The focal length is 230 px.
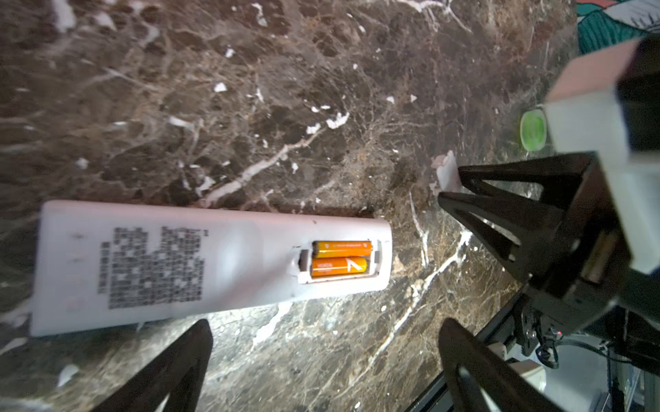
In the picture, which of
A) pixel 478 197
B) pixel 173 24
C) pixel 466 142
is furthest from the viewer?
pixel 466 142

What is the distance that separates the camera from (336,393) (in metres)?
0.17

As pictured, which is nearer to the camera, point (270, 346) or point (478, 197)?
point (270, 346)

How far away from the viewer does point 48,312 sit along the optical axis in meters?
0.09

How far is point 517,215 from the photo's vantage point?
142 mm

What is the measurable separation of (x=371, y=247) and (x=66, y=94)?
173 mm

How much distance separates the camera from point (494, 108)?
0.28 meters

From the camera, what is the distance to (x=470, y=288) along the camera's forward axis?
0.26m

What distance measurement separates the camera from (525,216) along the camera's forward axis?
13.9 centimetres

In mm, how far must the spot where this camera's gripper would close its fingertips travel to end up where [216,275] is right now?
58

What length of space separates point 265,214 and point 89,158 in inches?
3.20

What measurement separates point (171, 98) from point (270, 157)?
0.06 meters

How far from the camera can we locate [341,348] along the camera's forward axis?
0.17 meters

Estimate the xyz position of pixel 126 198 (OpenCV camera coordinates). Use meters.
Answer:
(-0.095, 0.000, 0.112)

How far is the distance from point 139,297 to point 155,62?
0.10 m

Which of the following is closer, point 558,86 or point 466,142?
point 558,86

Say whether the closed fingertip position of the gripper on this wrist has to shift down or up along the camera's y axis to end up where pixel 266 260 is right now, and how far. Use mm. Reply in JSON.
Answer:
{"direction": "up", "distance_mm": 19}

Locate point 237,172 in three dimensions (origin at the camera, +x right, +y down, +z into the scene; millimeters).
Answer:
(-50, -14, 136)

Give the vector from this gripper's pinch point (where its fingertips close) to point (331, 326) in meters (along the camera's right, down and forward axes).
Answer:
(0.007, 0.038, 0.077)

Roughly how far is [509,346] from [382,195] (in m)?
0.29

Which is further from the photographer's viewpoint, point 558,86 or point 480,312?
point 480,312

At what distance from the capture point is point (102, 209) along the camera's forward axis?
0.311 ft

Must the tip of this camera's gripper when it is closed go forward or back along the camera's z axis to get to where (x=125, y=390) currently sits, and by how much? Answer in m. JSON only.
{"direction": "back", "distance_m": 0.034}

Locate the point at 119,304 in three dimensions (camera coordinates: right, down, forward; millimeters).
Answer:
(-86, 42, 98)

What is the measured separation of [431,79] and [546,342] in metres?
0.40

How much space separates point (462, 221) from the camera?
19.2 centimetres

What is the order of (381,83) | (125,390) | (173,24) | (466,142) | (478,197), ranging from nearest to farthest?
(125,390) < (173,24) < (478,197) < (381,83) < (466,142)
